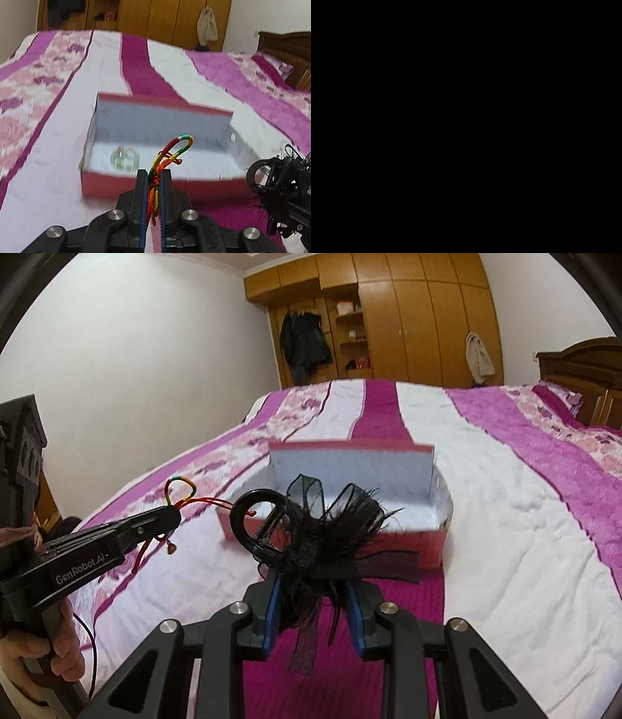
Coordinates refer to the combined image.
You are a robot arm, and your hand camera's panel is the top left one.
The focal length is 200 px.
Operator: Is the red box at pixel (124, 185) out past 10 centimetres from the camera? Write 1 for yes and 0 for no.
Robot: 1
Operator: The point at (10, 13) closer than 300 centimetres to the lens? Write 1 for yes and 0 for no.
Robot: 1
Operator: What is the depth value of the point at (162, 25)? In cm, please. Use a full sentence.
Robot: From the viewpoint of this photo, the point at (162, 25) is 244.4 centimetres away.
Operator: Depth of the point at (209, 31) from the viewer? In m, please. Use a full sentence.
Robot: The camera sees the point at (209, 31) at a depth of 2.512 metres.
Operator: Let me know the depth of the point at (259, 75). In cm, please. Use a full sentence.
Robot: The point at (259, 75) appears at a camera distance of 134.5 centimetres.
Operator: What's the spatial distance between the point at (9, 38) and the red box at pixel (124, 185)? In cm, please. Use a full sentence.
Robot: The point at (9, 38) and the red box at pixel (124, 185) sit about 267.6 centimetres from each other.
